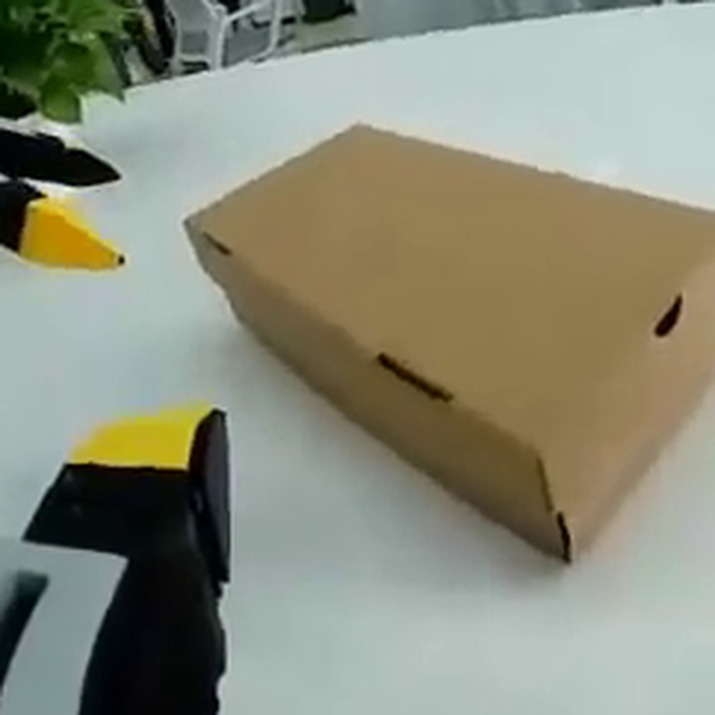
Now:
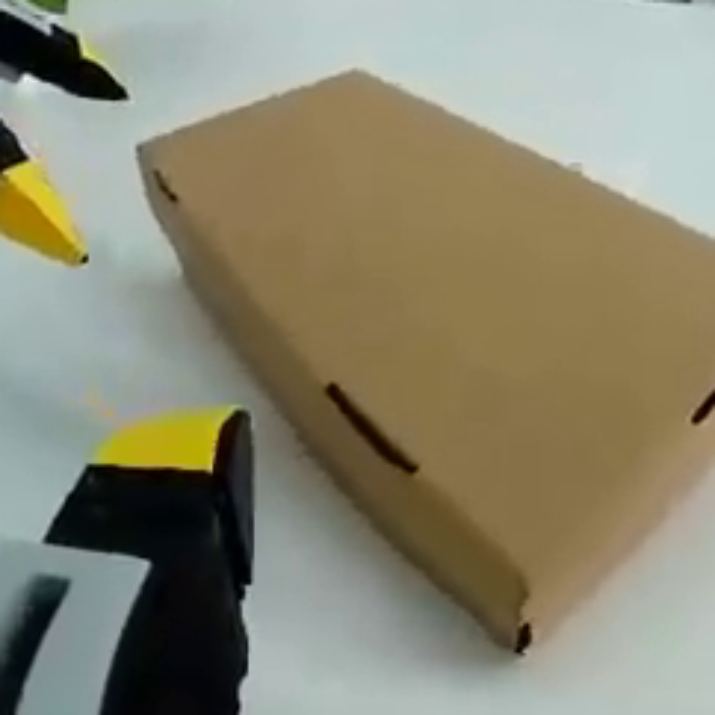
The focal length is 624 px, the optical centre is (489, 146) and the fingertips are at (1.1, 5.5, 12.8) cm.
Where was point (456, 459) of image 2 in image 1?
[483, 384]
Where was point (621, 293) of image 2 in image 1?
[595, 254]
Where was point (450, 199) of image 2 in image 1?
[453, 211]
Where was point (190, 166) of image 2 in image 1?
[233, 223]
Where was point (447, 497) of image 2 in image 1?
[476, 412]
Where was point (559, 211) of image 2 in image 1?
[543, 205]
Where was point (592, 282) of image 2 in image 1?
[571, 249]
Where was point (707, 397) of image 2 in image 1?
[666, 314]
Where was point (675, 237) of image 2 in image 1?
[638, 206]
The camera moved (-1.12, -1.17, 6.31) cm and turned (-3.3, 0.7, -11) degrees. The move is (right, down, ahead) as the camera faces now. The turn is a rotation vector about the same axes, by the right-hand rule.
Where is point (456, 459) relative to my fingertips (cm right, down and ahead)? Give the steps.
In image 1: (483, 384)
Lens distortion: too large to triangulate
Estimated depth: about 14.7 cm
Right of the camera: about -0.9 cm
Down from the camera: about 8.1 cm
Offset = (right, down, depth) - fingertips = (-0.9, 8.1, 14.7) - (1.1, 5.5, 12.8) = (-2.0, 2.6, 1.9) cm
Between the fingers? no
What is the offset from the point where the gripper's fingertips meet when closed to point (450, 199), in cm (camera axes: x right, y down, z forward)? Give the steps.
In image 1: (453, 211)
Lens distortion: small
Without the rotation = (453, 211) rotated by (3.3, -0.7, 11) degrees = (437, 166)
Disparity in y = 166 - 199 = -33 px
Pixels from centre = 166 - 146 = 20 px
Depth = (focal length * move down - pixels from centre * move ahead) / disparity = (624 * (-1.17) - 20 * 6.31) / (-33) = (-730.08 - 126.2) / (-33) = -856.28 / (-33) = 25.9 cm
Right of the camera = (x - centre x) * depth / focal length = (450 - 489) * 25.9 / 624 = -1.6 cm
Down from the camera = (y - centre y) * depth / focal length = (199 - 146) * 25.9 / 624 = 2.2 cm
Offset = (right, down, depth) - fingertips = (-1.6, 2.2, 25.9) - (1.1, 5.5, 12.8) = (-2.7, -3.3, 13.1) cm
Between the fingers? no
